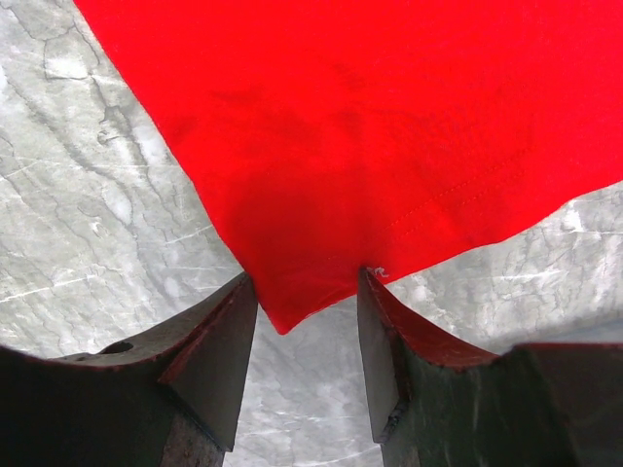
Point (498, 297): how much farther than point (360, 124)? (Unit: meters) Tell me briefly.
Depth-wise, point (498, 297) exceeds point (360, 124) by 0.049 metres.
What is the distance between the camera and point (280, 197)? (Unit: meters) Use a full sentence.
The distance from the camera to point (280, 197) comes out to 0.131 metres.
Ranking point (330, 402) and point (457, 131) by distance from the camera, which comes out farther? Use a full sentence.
Comparing point (330, 402) with point (457, 131), the object at greater depth is point (330, 402).
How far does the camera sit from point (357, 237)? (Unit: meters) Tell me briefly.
Point (357, 237) sits 0.142 metres from the camera.
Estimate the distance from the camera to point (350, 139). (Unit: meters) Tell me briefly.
The depth of point (350, 139) is 0.123 metres.
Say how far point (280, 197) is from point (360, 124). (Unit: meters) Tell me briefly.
The estimated distance from point (360, 124) to point (280, 197) is 0.036 metres.
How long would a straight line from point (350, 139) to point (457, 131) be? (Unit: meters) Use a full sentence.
In the real scene, point (350, 139) and point (457, 131) are separated by 0.035 metres, point to point.
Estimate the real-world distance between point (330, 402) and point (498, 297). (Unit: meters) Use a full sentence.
In the real scene, point (330, 402) and point (498, 297) are separated by 0.099 metres, point to point.
